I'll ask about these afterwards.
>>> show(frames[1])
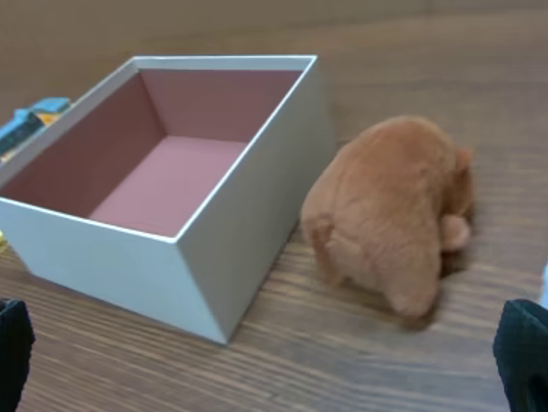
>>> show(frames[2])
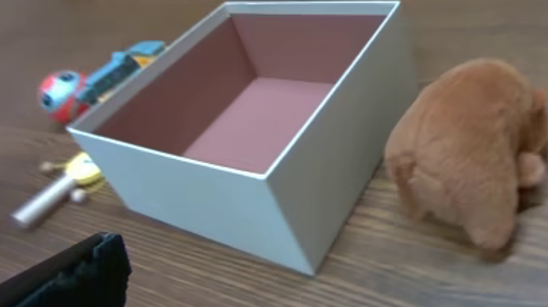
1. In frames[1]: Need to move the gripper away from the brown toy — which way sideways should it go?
left
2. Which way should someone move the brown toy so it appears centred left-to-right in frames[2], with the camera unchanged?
left
